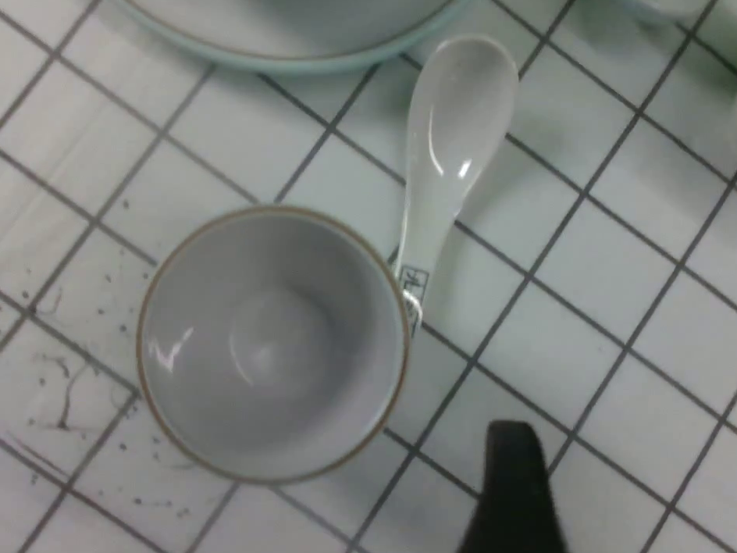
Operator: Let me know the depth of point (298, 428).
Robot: 21.9 centimetres
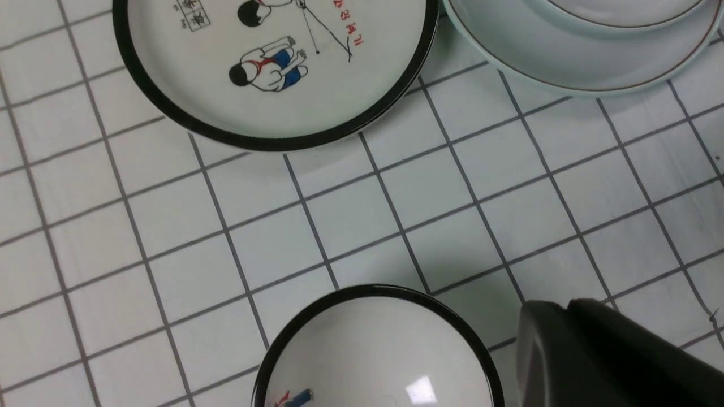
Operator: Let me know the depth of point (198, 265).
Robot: 29.1 centimetres
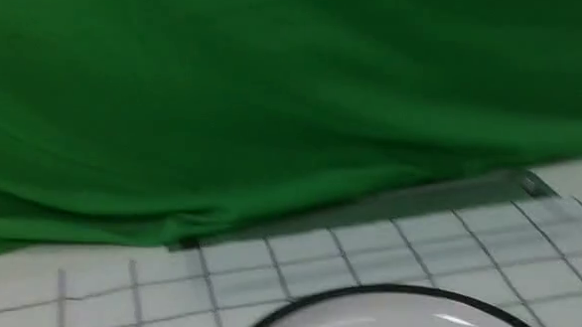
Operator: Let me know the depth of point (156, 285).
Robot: 59.3 centimetres
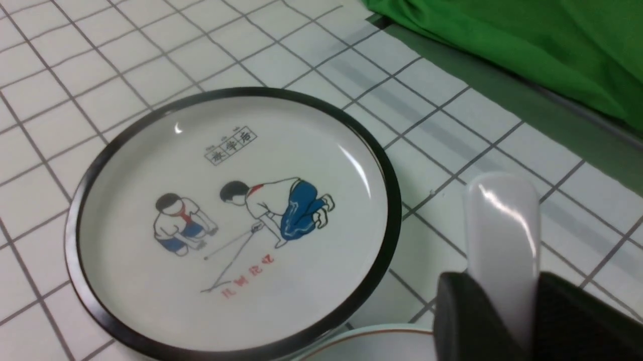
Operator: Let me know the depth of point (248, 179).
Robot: 29.7 centimetres
